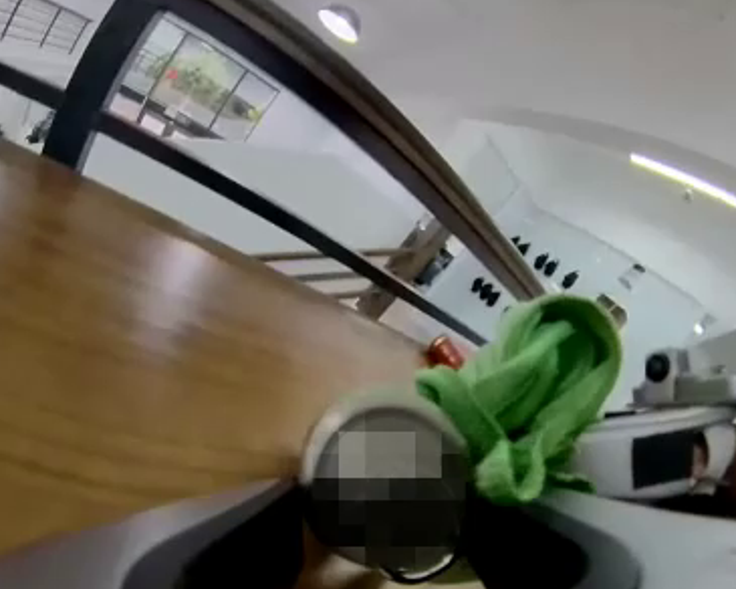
What distance is there between point (646,477) and point (259,450)? (in centimetres) A rough figure will do.
19 cm
Identify whichever of point (549,178) and point (345,384) lies farther from the camera.
point (549,178)
Is distance camera to point (259,450) smaller than 10 cm?
no
is point (646,477) behind point (319,279) depth-wise
no
Please report the distance between the lens and point (134,126). (in centimetres) A rough figure will do.
33 cm
i need the depth for point (253,420)
(in centimetres) A rough figure will do.
18 cm
